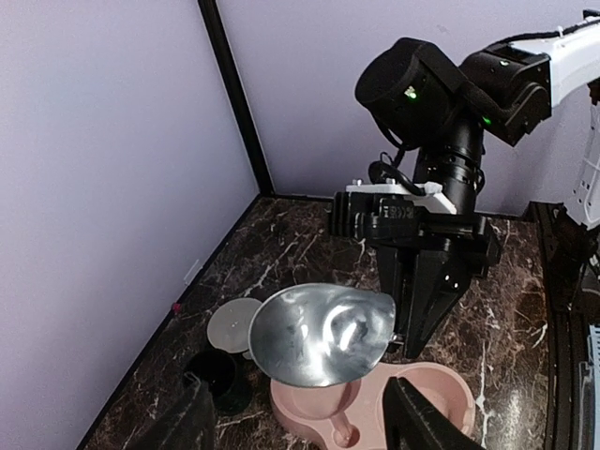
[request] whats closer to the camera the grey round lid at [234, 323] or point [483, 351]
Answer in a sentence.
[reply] Pretty sure it's point [483, 351].
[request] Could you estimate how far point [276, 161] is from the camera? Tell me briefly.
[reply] About 35.3 in from the camera.
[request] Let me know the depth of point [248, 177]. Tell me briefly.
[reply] Approximately 35.0 in.
